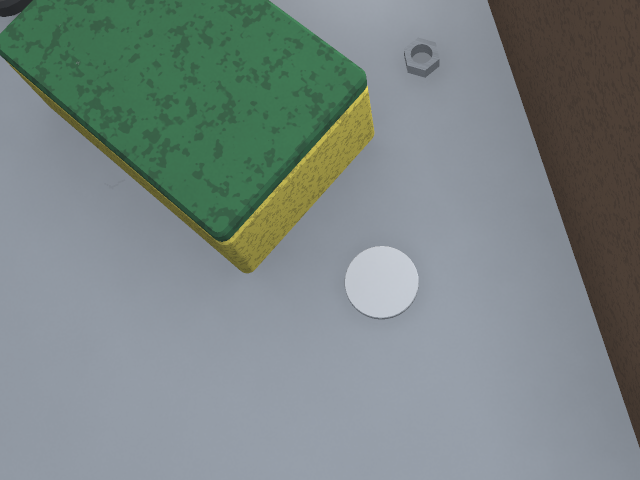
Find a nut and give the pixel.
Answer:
[419,48]

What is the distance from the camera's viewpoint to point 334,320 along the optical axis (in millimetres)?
251

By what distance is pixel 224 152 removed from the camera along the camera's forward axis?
0.23 meters

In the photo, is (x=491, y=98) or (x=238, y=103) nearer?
(x=238, y=103)

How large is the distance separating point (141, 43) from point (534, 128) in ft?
0.37

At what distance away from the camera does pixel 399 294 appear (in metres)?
0.25

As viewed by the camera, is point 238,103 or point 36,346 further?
point 36,346

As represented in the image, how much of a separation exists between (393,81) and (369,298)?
6.8 centimetres

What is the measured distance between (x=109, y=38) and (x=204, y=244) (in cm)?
6.4

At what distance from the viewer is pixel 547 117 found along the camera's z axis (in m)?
0.24

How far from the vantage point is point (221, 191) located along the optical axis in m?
0.22

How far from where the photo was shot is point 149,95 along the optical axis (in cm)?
23.3

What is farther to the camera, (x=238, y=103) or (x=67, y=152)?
(x=67, y=152)

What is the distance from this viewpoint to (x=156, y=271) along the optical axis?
26.1cm

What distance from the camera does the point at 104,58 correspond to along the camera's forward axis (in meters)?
0.24

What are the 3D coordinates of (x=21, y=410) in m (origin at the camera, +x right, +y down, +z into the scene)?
(-0.085, 0.048, 0.254)

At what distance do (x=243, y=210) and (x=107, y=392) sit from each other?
0.237 feet

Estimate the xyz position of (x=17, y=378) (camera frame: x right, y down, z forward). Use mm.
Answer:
(-87, 40, 257)
